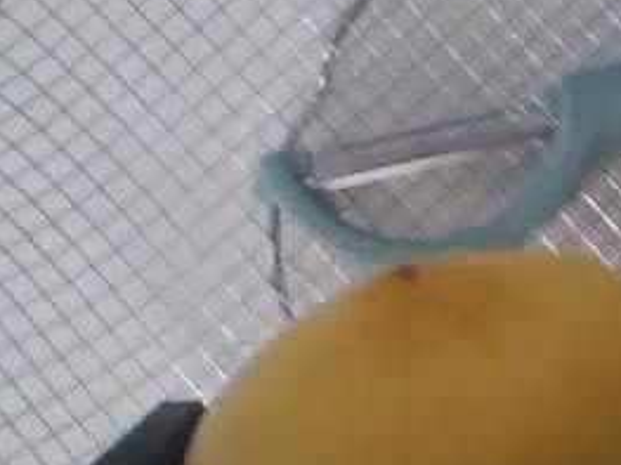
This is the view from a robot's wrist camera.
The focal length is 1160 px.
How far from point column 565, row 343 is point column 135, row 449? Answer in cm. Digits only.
3.9

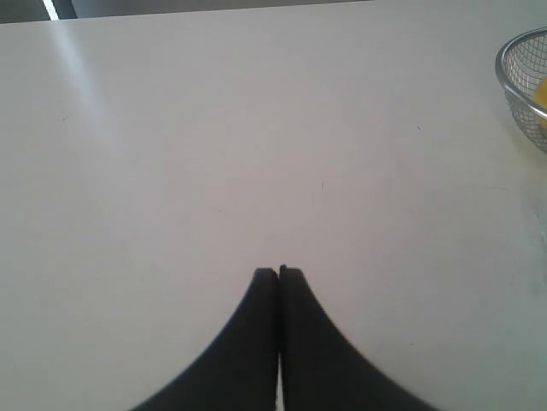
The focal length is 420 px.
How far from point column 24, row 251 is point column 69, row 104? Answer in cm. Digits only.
22.1

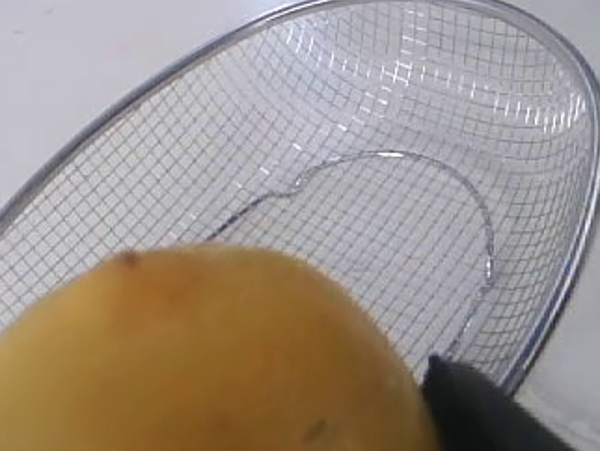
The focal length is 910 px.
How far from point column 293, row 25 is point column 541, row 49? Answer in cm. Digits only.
11.3

